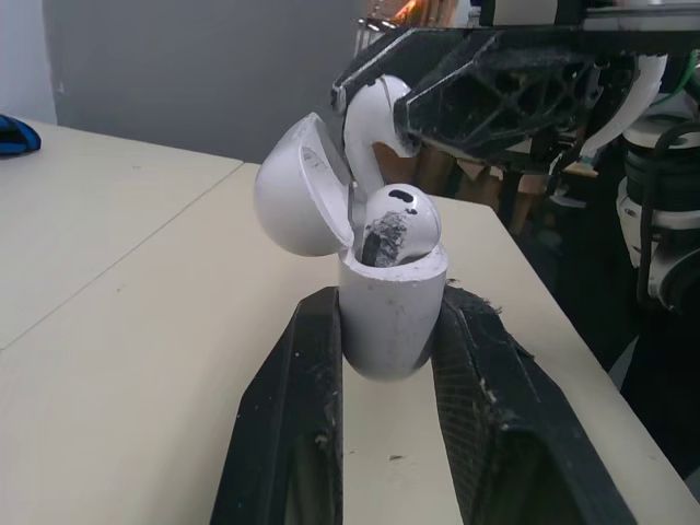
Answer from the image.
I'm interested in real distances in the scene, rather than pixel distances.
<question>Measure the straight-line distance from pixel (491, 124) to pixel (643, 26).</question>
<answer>2.2 in</answer>
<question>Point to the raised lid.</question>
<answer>(298, 191)</answer>
